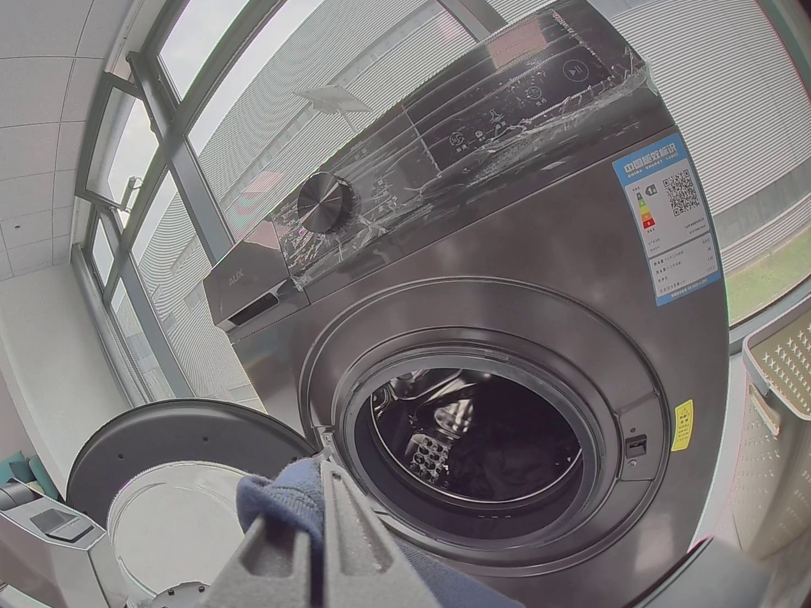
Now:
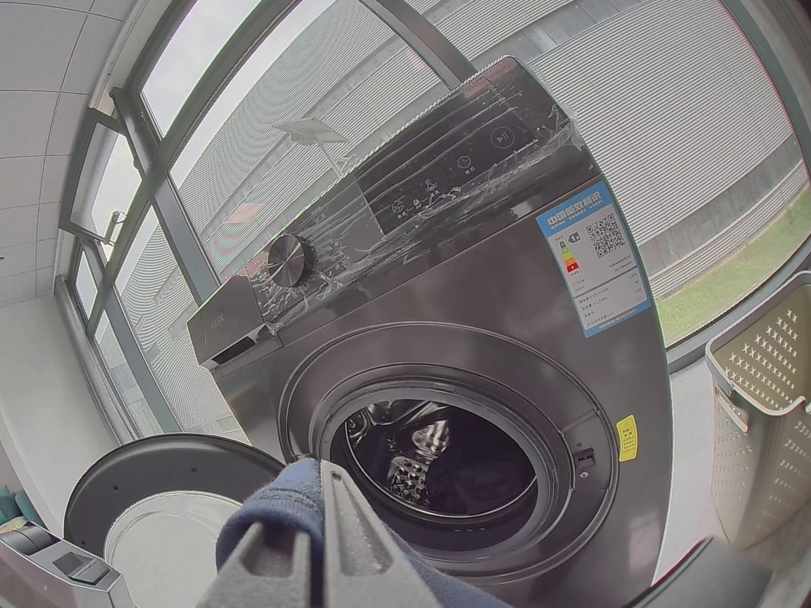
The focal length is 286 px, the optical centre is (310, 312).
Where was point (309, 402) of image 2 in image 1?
[333, 371]
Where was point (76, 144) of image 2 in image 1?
[92, 109]
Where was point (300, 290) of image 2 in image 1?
[334, 237]
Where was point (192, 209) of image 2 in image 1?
[211, 176]
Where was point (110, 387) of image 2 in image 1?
[125, 355]
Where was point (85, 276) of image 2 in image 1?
[102, 244]
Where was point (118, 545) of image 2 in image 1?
[121, 516]
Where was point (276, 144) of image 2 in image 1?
[297, 112]
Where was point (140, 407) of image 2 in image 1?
[155, 375]
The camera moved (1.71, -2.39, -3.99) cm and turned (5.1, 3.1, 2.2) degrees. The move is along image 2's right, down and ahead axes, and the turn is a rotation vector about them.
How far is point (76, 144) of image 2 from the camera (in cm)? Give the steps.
In image 1: (92, 109)
Lens distortion: too large to triangulate
Depth ~ 167.8 cm
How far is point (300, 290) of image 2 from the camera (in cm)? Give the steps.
In image 1: (334, 237)
Lens distortion: small
Without the rotation = (334, 237) rotated by (-5.1, -3.1, -2.2) degrees = (316, 263)
Shift in y = 263 - 290 = -27 px
Pixels from centre = 263 - 312 = -49 px
Depth = (focal length * move down - pixels from centre * move ahead) / shift = (286 * (-2.39) - (-49) * (-3.99)) / (-27) = (-683.54 - 195.51) / (-27) = -879.05 / (-27) = 32.6 cm
